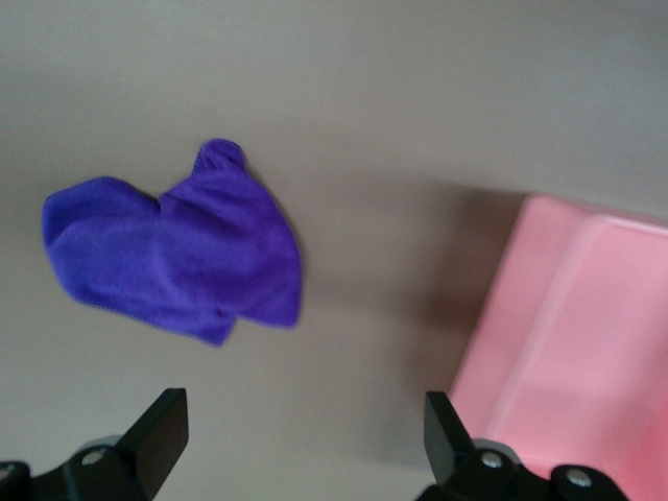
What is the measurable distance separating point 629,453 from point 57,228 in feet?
2.044

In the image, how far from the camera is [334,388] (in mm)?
420

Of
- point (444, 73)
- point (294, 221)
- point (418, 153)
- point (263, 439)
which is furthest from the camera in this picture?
point (263, 439)

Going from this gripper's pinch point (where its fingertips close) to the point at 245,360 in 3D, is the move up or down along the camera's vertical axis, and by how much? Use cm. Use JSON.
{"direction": "down", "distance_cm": 5.0}

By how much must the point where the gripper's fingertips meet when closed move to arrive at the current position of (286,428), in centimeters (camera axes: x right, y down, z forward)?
(-4.4, 13.4, 27.7)

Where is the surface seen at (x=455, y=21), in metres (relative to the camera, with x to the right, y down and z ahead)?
(0.087, -0.169, 0.292)

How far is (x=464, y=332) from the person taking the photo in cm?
39.4

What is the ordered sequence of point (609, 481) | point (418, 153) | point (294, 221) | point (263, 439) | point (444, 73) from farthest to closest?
point (263, 439) → point (294, 221) → point (418, 153) → point (444, 73) → point (609, 481)

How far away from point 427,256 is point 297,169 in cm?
13.7

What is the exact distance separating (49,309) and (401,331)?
1.114ft

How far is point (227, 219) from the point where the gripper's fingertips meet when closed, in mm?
197

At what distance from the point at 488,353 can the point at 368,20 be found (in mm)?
288

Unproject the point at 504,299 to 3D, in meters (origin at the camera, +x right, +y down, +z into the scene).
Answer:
(0.146, 0.041, 0.349)

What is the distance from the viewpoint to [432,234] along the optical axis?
1.166ft

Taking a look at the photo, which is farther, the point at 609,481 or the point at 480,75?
the point at 480,75

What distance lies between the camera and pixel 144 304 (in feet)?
1.225

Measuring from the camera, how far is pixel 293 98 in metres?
0.312

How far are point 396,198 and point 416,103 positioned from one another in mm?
77

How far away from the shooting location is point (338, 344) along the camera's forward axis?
1.310 ft

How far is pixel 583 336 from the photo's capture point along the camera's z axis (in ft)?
1.298

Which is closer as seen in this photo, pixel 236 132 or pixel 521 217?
pixel 236 132

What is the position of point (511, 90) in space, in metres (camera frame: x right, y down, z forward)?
(0.136, -0.125, 0.310)

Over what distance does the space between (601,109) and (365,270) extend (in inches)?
9.06

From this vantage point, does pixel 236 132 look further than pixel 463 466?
Yes

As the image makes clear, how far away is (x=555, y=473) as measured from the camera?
0.321ft

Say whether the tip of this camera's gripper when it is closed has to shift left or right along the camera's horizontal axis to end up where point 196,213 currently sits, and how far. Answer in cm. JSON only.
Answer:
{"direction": "left", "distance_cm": 10.0}

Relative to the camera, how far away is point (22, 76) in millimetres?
306
